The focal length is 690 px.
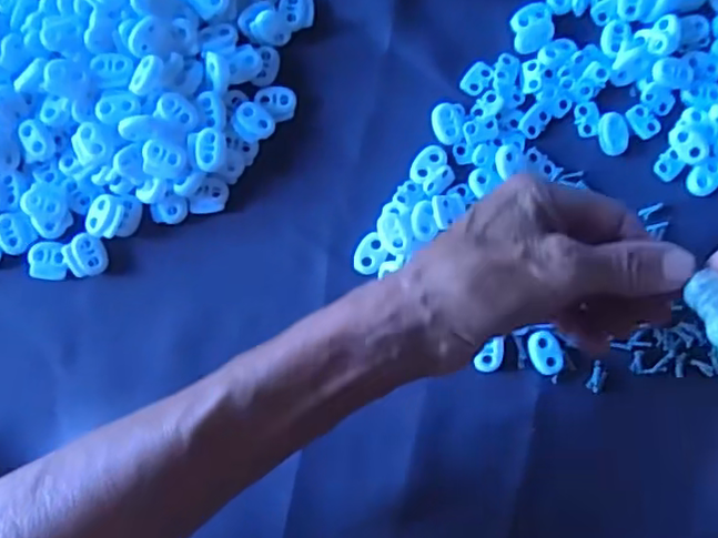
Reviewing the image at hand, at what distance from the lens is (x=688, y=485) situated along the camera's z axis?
0.347 meters

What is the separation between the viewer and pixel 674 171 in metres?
0.362

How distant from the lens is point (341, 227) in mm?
363

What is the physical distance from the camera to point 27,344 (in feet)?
1.156

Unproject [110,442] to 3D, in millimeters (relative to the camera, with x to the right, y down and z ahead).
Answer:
(-92, 64, 257)

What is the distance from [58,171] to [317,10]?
6.34 inches

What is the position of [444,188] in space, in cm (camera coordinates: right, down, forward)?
(4.5, -4.2, 36.1)

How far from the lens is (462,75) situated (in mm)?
368

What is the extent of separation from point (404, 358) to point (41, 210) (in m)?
0.211

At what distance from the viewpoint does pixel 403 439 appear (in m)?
0.351

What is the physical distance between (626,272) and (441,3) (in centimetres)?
19.1

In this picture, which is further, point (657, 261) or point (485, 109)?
point (485, 109)

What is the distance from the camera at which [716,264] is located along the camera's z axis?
0.266 metres

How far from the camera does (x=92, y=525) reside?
24.9cm

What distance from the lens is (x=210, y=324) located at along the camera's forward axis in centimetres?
36.2

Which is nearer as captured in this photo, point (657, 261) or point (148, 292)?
point (657, 261)

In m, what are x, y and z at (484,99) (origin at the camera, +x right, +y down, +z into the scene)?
(0.067, -0.090, 0.366)

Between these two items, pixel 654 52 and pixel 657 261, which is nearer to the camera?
pixel 657 261

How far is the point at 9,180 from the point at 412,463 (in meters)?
0.251

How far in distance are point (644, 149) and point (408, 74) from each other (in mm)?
130

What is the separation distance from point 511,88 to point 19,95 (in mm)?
256
